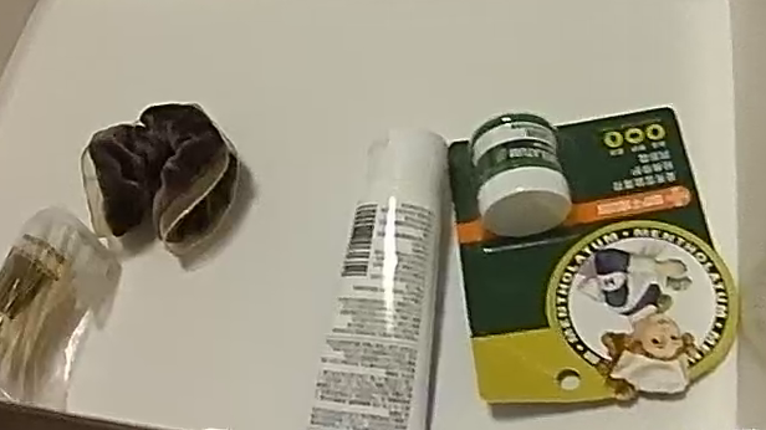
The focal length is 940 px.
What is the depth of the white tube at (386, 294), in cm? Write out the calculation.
Physical size: about 3.4 cm
Edge pixels: (337, 289), (438, 301)
Size in pixels = sqrt((438 - 337)^2 + (301 - 289)^2) = 102 px
Distance = focal length * physical size / size in pixels = 940 * 3.4 / 102 = 31.3 cm
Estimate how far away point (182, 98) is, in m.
0.385
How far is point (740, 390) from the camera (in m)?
0.288
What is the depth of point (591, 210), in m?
0.332
